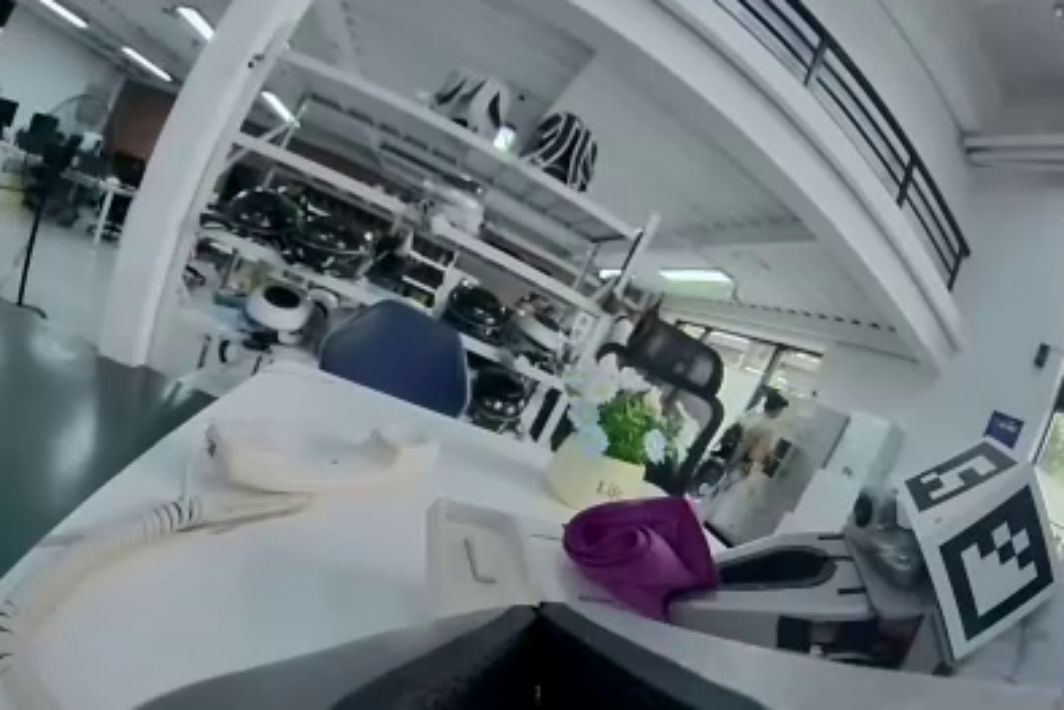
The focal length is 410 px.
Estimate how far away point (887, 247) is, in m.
2.183
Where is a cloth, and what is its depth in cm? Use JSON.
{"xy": [638, 549], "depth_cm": 20.7}
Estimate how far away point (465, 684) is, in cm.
6.8
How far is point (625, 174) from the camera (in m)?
3.207
